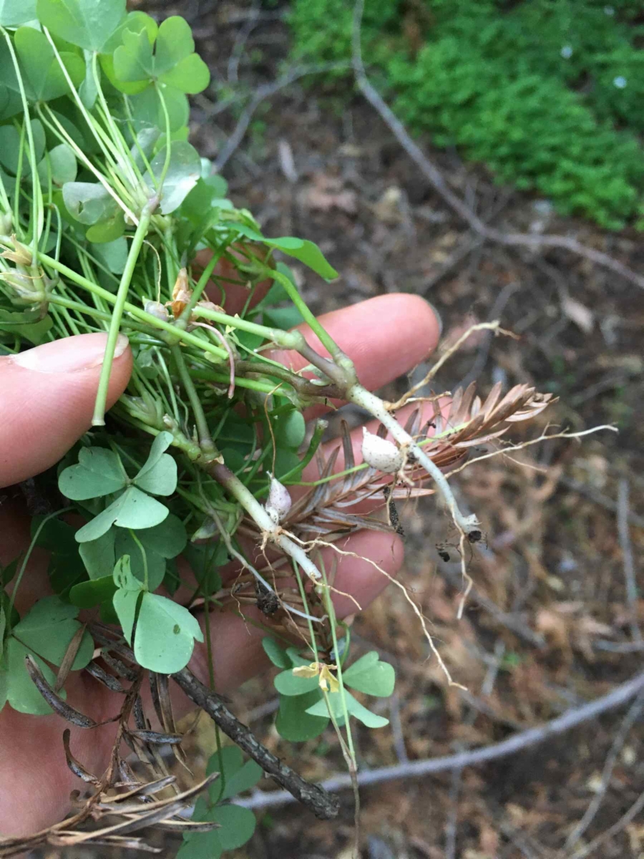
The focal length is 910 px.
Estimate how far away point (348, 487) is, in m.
0.123
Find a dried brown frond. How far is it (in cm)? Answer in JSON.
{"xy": [369, 486], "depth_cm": 12.3}
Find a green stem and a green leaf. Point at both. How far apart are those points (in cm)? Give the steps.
Green stem: at (117, 317), depth: about 10.8 cm
Green leaf: at (295, 250), depth: about 12.5 cm
Gap in the image plane: about 2.3 cm
Depth gap = 12.5 - 10.8 = 1.7 cm
Distance = sqrt(gap in the image plane^2 + depth gap^2) = sqrt(2.3^2 + 1.7^2) = 2.9 cm
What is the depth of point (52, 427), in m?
0.114
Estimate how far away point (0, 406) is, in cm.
11.1
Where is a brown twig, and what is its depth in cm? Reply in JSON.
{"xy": [256, 749], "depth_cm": 12.0}
